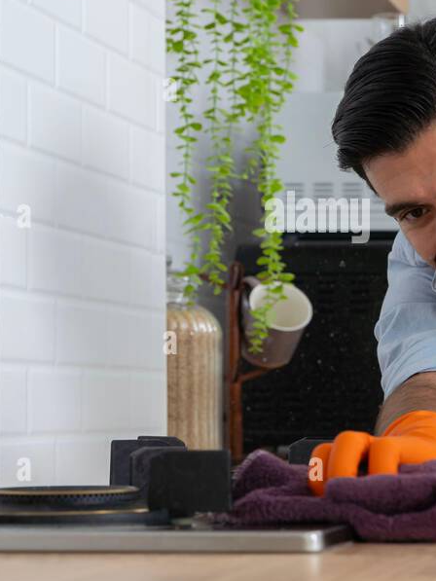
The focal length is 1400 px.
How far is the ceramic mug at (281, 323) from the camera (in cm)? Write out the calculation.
Opposite edges: (254, 278), (254, 366)
Physical size ≈ 15.7 cm
Size in the image = 366 - 278 = 88 px
Distance from the camera = focal length × physical size / size in the image = 1400 × 15.7 / 88 = 249.8 cm
